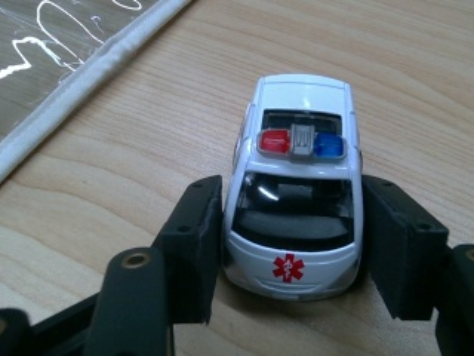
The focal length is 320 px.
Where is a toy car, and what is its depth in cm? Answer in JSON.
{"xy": [292, 206], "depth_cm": 8.1}
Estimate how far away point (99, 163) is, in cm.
12.7
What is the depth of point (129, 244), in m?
0.109
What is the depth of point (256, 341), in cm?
9.4
